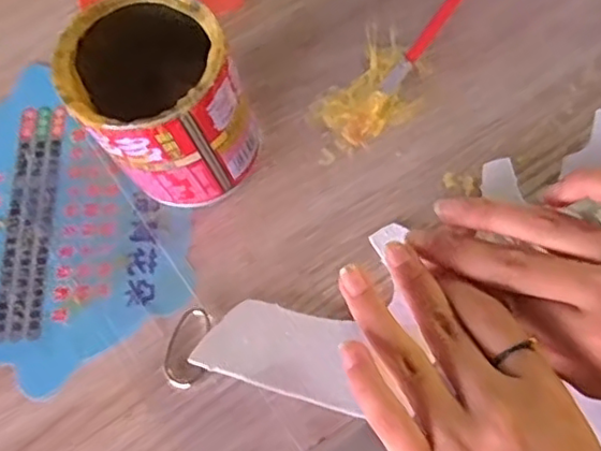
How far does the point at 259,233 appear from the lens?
1.020ft

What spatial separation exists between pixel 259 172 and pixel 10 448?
0.156 m

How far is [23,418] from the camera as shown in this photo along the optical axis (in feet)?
0.953

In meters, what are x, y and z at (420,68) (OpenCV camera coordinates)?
(0.060, -0.078, 0.332)

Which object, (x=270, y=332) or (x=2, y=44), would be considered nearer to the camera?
(x=270, y=332)

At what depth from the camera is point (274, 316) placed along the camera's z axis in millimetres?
285

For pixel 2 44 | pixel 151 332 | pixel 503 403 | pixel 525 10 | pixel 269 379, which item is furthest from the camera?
pixel 2 44

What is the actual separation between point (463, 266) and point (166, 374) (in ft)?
0.433

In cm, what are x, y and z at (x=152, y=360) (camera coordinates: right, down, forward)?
(-6.1, 5.8, 29.2)

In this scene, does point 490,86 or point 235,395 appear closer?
point 235,395

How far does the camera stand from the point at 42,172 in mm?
337

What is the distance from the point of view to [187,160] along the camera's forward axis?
28.0 cm

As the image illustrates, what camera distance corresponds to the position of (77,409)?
0.290 m

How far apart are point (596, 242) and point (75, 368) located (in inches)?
8.74

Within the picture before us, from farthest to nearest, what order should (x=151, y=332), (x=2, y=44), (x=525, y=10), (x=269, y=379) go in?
(x=2, y=44), (x=525, y=10), (x=151, y=332), (x=269, y=379)

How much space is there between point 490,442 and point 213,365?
0.383 ft

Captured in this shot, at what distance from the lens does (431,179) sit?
309 mm

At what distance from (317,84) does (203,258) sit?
0.103 metres

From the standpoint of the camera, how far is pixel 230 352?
27.7cm

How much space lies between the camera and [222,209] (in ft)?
1.040

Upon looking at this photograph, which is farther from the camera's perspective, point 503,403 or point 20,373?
point 20,373

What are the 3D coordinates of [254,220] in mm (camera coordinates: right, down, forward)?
(-20, -2, 314)

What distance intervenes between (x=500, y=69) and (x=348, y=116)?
0.264ft
